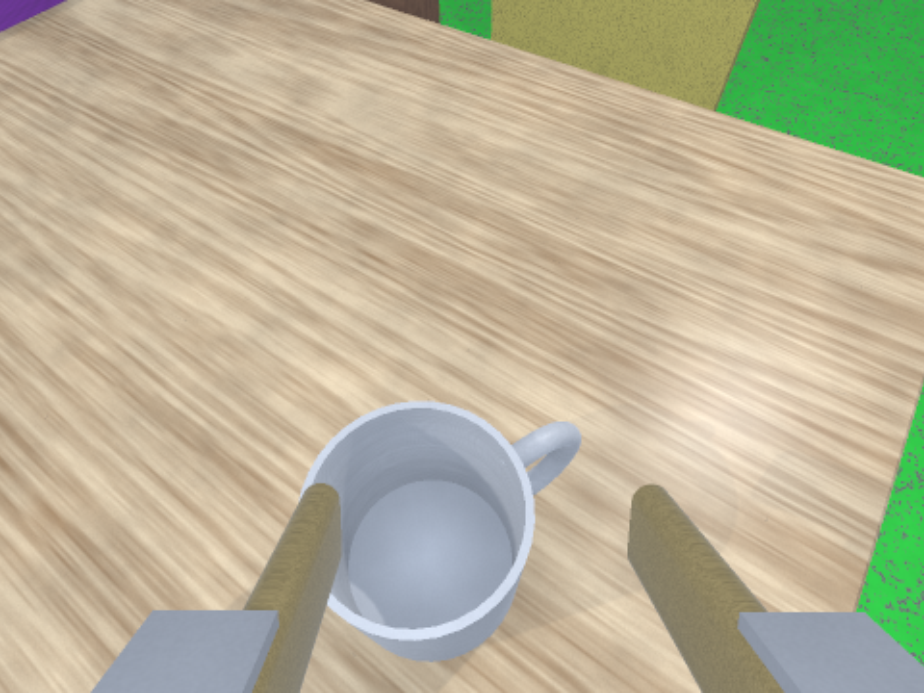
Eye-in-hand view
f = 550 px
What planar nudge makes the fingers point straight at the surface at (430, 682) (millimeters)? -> 15 millimeters to the left; 115 millimeters down.
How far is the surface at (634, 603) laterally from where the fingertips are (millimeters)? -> 73 millimeters to the right.
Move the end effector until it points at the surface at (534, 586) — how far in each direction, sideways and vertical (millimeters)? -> 31 millimeters to the right; 88 millimeters down.
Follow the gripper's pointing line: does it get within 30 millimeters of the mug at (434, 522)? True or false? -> False.
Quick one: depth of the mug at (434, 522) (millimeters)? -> 258 millimeters.
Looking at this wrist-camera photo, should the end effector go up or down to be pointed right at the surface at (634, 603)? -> Down.
